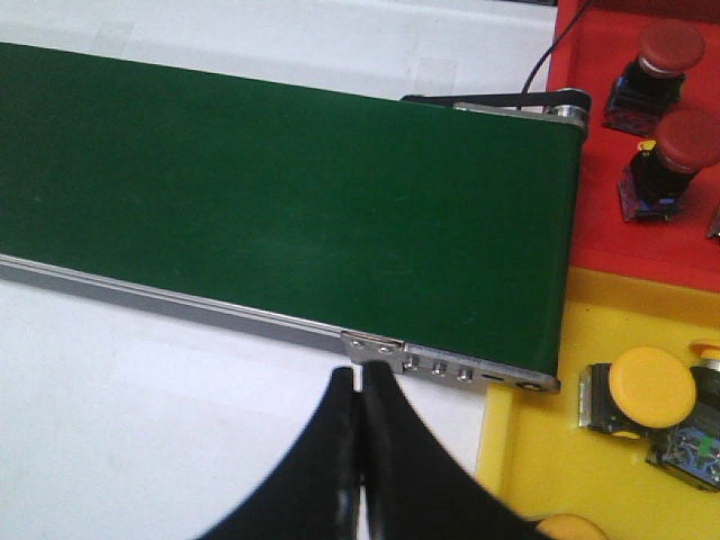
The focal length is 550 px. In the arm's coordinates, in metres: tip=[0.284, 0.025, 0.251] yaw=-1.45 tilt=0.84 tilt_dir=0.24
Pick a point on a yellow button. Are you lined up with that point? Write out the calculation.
Yellow button: pixel (650, 383)
Spot straight below the gripper: (413, 479)
Gap right in the image ≈ 0.112 m
Gap up in the image ≈ 0.037 m
Image right, in the arm's axes = (cos(yaw), sin(yaw)) = (cos(-1.45), sin(-1.45)) = (0.121, -0.993)
Image up, in the arm's axes = (-sin(yaw), cos(yaw)) = (0.993, 0.121)
Move = gap right * image right + gap up * image up = 0.112 * (0.121, -0.993) + 0.037 * (0.993, 0.121) = (0.050, -0.107) m
Goal = tip + move = (0.284, 0.025) + (0.050, -0.107) = (0.334, -0.082) m
Distance to move = sqrt(0.050^2 + (-0.107)^2) = 0.118 m
Lined up (within 0.02 m)? 0.118 >= 0.02, so no
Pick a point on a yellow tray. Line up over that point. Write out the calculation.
Yellow tray: pixel (546, 466)
Spot straight below the gripper: (413, 479)
Gap right in the image ≈ 0.073 m
Gap up in the image ≈ 0.010 m
Image right, in the arm's axes = (cos(yaw), sin(yaw)) = (cos(-1.45), sin(-1.45)) = (0.121, -0.993)
Image up, in the arm's axes = (-sin(yaw), cos(yaw)) = (0.993, 0.121)
Move = gap right * image right + gap up * image up = 0.073 * (0.121, -0.993) + 0.010 * (0.993, 0.121) = (0.019, -0.071) m
Goal = tip + move = (0.284, 0.025) + (0.019, -0.071) = (0.303, -0.046) m
Distance to move = sqrt(0.019^2 + (-0.071)^2) = 0.073 m
Lined up before moving (within 0.02 m)? 0.073 >= 0.02, so no
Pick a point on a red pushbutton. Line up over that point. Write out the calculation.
Red pushbutton: pixel (689, 132)
Spot straight below the gripper: (413, 479)
Gap right in the image ≈ 0.163 m
Gap up in the image ≈ 0.169 m
Image right, in the arm's axes = (cos(yaw), sin(yaw)) = (cos(-1.45), sin(-1.45)) = (0.121, -0.993)
Image up, in the arm's axes = (-sin(yaw), cos(yaw)) = (0.993, 0.121)
Move = gap right * image right + gap up * image up = 0.163 * (0.121, -0.993) + 0.169 * (0.993, 0.121) = (0.188, -0.141) m
Goal = tip + move = (0.284, 0.025) + (0.188, -0.141) = (0.472, -0.116) m
Distance to move = sqrt(0.188^2 + (-0.141)^2) = 0.235 m
Lined up before moving (within 0.02 m)? 0.235 >= 0.02, so no
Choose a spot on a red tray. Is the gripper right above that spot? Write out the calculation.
Red tray: pixel (673, 252)
Spot straight below the gripper: (413, 479)
Gap right in the image ≈ 0.174 m
Gap up in the image ≈ 0.137 m
Image right, in the arm's axes = (cos(yaw), sin(yaw)) = (cos(-1.45), sin(-1.45)) = (0.121, -0.993)
Image up, in the arm's axes = (-sin(yaw), cos(yaw)) = (0.993, 0.121)
Move = gap right * image right + gap up * image up = 0.174 * (0.121, -0.993) + 0.137 * (0.993, 0.121) = (0.157, -0.156) m
Goal = tip + move = (0.284, 0.025) + (0.157, -0.156) = (0.441, -0.131) m
Distance to move = sqrt(0.157^2 + (-0.156)^2) = 0.221 m
Lined up (within 0.02 m)? 0.221 >= 0.02, so no
